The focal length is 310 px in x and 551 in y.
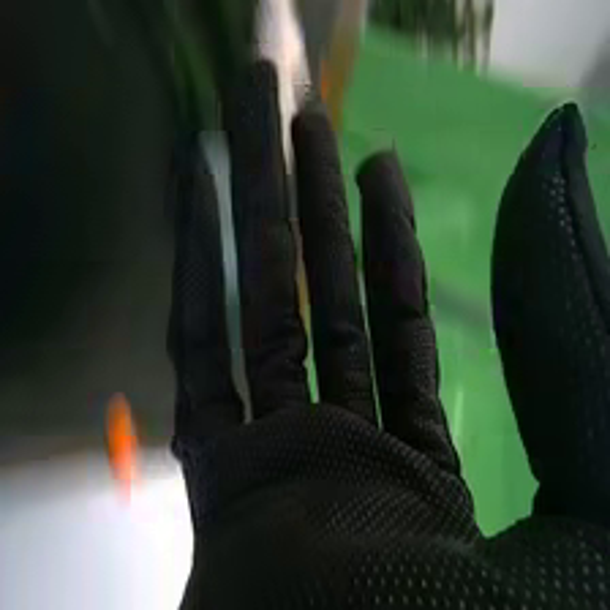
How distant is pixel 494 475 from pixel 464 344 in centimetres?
29.5

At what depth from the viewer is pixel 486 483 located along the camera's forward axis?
113.4cm

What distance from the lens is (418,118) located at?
4.979 feet

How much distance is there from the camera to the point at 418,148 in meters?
1.487

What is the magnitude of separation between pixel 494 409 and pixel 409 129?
2.674 ft

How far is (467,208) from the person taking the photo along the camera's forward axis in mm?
1396

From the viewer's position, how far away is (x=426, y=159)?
146.9 centimetres

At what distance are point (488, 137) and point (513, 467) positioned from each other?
860mm

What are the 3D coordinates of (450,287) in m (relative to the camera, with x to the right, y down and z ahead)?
(0.613, -0.038, 1.321)

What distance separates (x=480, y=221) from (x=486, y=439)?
549 millimetres

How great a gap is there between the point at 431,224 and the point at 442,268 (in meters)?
0.130

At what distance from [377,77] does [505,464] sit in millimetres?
1163

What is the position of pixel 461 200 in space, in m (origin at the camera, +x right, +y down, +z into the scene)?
(0.704, -0.266, 1.407)

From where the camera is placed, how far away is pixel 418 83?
5.101ft

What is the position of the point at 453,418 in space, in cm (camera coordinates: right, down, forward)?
(56.7, 25.3, 119.7)

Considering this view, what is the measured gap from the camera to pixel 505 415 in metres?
1.173

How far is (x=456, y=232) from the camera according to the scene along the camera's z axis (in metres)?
1.374

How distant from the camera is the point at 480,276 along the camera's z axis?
1.315m
